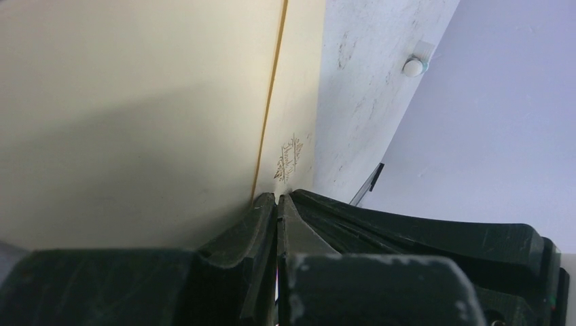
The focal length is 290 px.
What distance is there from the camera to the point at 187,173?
0.090 m

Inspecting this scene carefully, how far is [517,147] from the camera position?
0.602 m

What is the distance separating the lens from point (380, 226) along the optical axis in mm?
155

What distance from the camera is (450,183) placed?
2.292ft

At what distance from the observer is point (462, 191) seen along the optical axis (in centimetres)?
69.2

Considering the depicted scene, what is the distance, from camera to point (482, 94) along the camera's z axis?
596mm

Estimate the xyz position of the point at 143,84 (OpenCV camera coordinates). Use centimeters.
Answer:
(-3.1, -1.8, 6.3)

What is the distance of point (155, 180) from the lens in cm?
8.0

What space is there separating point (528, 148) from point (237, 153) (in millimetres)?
705

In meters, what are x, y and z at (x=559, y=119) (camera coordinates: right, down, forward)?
(0.518, -0.089, 0.550)

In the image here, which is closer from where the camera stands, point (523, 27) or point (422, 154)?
point (523, 27)

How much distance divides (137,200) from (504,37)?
69.4 cm

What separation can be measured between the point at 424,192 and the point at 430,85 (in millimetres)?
265

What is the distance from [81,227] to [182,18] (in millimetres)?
52

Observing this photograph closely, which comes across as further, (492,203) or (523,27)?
(492,203)

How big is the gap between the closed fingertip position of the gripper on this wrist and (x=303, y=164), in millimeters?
39

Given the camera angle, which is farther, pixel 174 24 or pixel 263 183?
pixel 263 183

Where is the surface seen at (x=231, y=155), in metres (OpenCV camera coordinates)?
(-0.020, -0.004, 0.107)

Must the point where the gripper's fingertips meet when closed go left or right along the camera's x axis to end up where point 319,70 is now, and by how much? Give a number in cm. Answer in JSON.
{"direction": "right", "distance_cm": 2.0}

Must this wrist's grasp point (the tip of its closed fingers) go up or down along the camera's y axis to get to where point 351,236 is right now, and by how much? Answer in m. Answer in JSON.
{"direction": "down", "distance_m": 0.020}

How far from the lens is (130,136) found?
2.63 inches

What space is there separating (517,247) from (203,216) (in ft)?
0.433

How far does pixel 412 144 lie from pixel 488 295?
0.641m

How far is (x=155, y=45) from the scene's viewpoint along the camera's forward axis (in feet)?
0.199

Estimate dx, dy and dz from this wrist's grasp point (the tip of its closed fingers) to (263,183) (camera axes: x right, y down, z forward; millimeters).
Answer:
(-6, -9, -9)

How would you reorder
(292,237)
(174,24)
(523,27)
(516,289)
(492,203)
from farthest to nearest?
(492,203) → (523,27) → (516,289) → (292,237) → (174,24)

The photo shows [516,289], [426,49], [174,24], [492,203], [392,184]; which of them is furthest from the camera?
[392,184]
